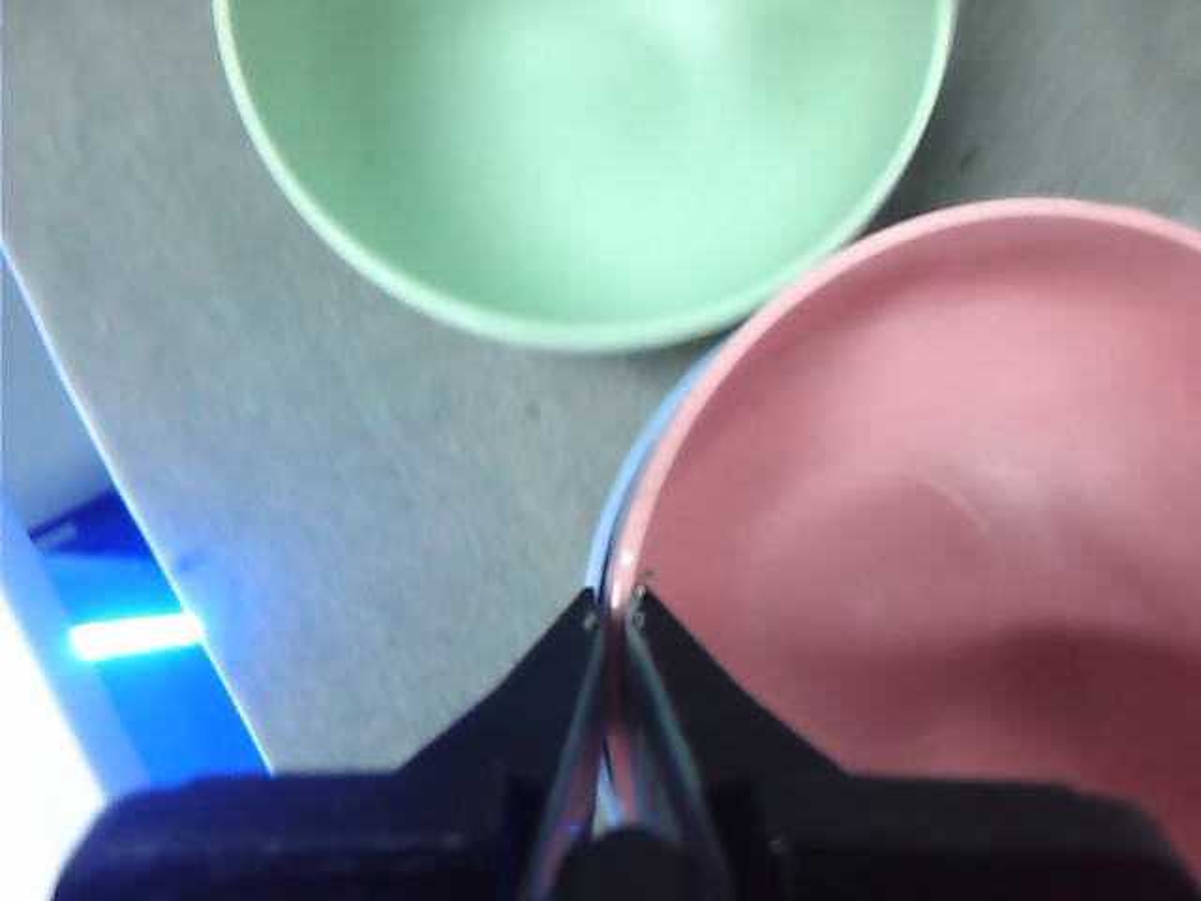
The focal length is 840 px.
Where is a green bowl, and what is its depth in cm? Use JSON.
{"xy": [580, 149], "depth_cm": 23.8}
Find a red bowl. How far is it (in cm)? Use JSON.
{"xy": [937, 490], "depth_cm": 17.6}
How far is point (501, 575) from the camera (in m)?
0.237
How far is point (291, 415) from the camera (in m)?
0.236
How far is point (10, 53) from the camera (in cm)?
23.7
